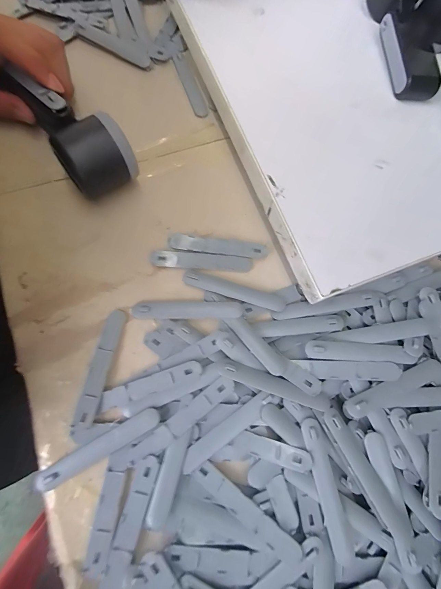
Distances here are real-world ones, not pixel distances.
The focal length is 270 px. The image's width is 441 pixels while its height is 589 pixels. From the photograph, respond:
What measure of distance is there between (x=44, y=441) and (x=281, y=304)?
0.714 feet

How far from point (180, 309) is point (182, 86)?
0.262 meters

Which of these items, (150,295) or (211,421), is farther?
(150,295)

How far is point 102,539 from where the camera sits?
18.6cm

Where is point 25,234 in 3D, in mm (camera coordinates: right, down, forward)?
(-180, -55, 246)

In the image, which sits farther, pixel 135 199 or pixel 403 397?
pixel 135 199

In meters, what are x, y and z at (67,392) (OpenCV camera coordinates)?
(-0.119, 0.077, 0.209)

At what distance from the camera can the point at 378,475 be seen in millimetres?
199

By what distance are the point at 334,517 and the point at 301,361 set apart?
0.370 feet

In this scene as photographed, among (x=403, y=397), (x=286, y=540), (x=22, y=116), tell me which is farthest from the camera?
(x=22, y=116)

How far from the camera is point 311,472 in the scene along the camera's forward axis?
0.666 feet

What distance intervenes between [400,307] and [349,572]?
0.204 meters

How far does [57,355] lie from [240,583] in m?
0.211

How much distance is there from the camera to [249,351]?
0.225m

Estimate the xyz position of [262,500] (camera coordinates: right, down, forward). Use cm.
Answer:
(3.1, 15.2, 19.7)

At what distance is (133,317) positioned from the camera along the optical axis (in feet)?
0.766

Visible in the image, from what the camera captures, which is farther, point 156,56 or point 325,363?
point 156,56

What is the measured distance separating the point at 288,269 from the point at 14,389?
0.341 m

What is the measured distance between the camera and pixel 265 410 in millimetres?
211

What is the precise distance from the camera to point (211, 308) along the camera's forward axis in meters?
0.238

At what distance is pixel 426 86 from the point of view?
27.5 cm

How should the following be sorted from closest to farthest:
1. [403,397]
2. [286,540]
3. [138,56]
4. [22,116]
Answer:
[286,540] < [403,397] < [22,116] < [138,56]

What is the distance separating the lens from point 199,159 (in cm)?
28.4
